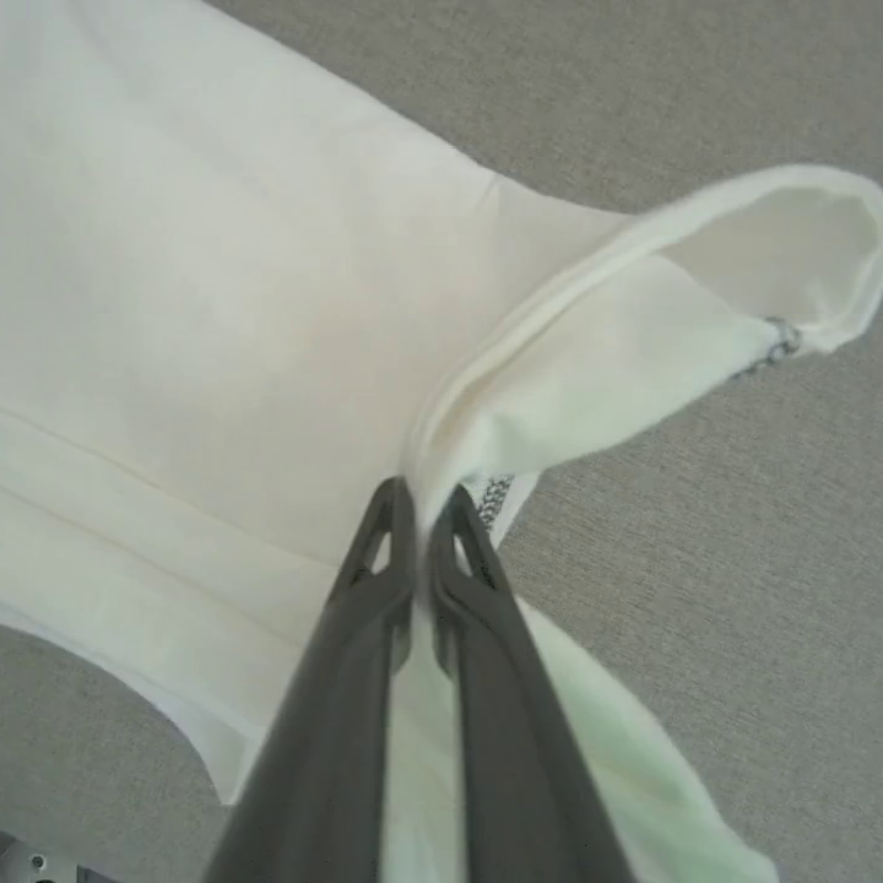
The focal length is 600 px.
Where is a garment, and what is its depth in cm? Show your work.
Pixel: (74, 290)
Edge pixels: (137, 690), (305, 59)
Size in pixels = √((305 - 137)² + (690 - 59)²) = 653 px
True size ≈ 20.0 cm
Distance from the camera = focal length · true size / size in pixels = 600 · 20.0 / 653 = 18.4 cm
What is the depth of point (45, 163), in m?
0.175
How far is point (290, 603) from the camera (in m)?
0.178
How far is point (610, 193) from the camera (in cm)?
19.8
